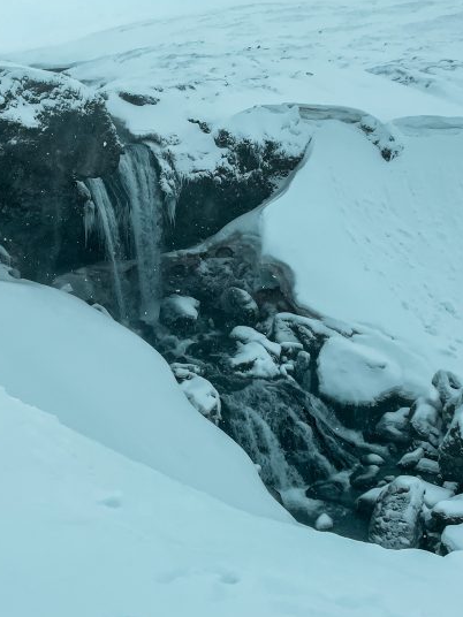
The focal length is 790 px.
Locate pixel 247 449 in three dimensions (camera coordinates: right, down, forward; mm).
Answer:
(231, 2186, 12520)

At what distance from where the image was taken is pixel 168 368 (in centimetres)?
1264

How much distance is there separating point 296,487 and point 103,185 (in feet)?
21.4

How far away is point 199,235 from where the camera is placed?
49.7ft

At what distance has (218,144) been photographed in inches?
600

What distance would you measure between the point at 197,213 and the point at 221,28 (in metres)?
17.2

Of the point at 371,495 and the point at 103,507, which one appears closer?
the point at 103,507

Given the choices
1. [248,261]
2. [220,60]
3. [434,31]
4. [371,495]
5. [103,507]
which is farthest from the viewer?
[434,31]

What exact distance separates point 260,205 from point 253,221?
65cm

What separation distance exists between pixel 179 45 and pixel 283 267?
14.9 metres

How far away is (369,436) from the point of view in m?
12.7

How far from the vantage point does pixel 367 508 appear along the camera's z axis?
1154cm

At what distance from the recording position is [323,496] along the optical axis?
1216 centimetres

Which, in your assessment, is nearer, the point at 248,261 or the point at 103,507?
the point at 103,507

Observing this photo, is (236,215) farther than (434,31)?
No

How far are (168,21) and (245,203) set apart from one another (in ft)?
64.9

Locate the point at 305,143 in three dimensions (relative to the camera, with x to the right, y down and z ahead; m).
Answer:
(1.52, -3.38, 16.01)

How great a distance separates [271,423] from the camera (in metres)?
12.8

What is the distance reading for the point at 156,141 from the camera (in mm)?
15021

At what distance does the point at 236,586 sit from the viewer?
3.36 meters

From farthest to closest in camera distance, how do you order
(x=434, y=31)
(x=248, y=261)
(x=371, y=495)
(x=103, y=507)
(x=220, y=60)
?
(x=434, y=31)
(x=220, y=60)
(x=248, y=261)
(x=371, y=495)
(x=103, y=507)

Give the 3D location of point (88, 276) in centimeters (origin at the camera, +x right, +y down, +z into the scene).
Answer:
(-275, -60, 1493)

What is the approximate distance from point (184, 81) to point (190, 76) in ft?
8.81
